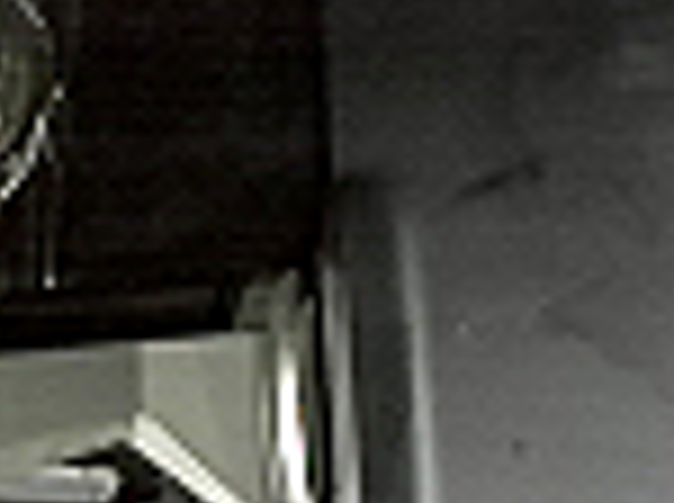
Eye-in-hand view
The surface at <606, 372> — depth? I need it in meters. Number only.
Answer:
0.374
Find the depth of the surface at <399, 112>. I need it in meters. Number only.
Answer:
0.393
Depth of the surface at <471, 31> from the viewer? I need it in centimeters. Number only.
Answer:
39.4
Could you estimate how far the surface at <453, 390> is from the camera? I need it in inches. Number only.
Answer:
14.8
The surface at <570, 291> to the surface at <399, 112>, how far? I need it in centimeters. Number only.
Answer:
11.1
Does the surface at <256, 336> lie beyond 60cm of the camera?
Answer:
No
